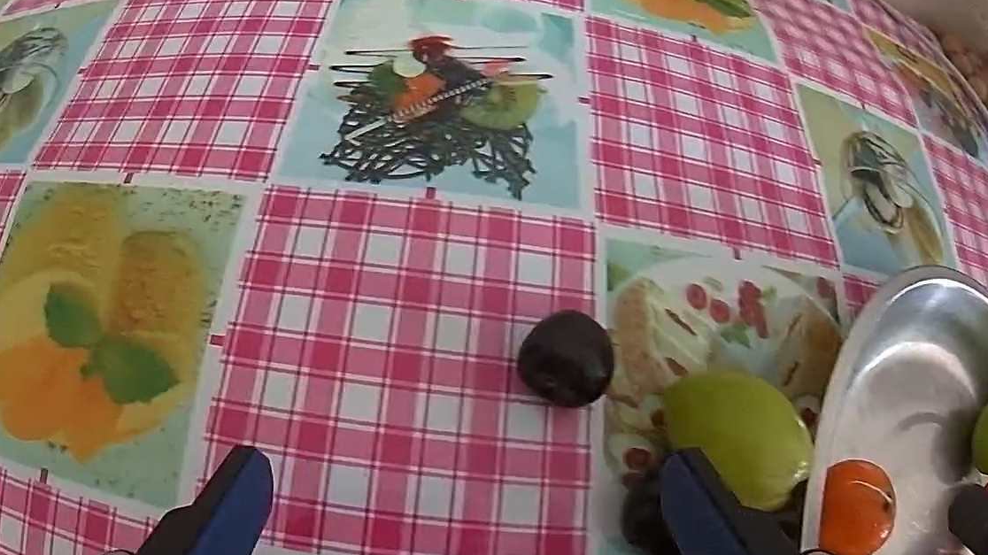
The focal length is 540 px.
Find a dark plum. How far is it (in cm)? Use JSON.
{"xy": [566, 358], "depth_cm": 15.6}
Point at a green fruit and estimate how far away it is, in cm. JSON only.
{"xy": [737, 434], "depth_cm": 13.9}
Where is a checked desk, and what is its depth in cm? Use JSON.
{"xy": [325, 283], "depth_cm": 18.1}
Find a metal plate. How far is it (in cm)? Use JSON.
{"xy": [900, 372], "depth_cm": 18.8}
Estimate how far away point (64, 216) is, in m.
0.179
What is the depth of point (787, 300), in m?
0.197
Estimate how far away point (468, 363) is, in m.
0.176
